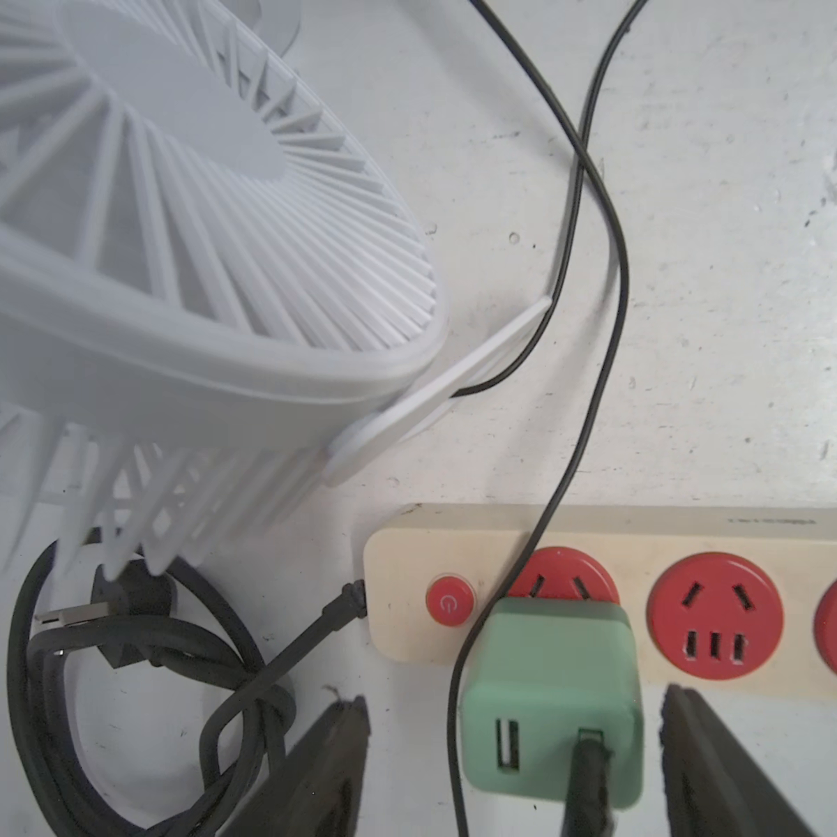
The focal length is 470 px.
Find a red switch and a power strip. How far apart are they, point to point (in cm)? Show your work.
Red switch: pixel (450, 600), depth ≈ 14.5 cm
Power strip: pixel (776, 532), depth ≈ 12.8 cm
Gap across the image ≈ 9.1 cm
Depth gap = 14.5 − 12.8 = 1.7 cm
Total distance = √(gap across the image² + depth gap²) = √(9.1² + 1.7²) = 9.3 cm
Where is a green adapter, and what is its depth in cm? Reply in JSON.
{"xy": [551, 680], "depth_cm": 10.2}
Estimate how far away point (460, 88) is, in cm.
15.5
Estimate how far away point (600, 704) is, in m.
0.10
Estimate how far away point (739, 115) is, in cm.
13.9
